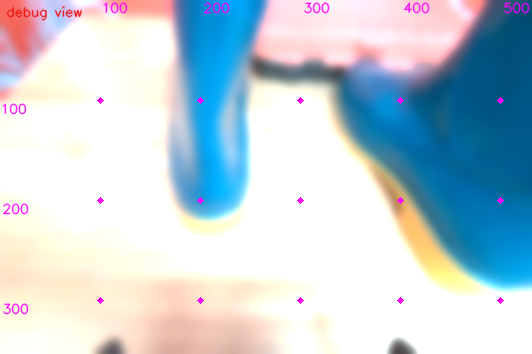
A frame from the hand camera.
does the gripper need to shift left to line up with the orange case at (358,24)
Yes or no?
No
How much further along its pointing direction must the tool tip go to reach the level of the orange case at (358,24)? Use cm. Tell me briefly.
Estimated 28.1 cm.
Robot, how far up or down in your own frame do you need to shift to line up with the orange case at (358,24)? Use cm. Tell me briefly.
A correction of 12.6 cm up.
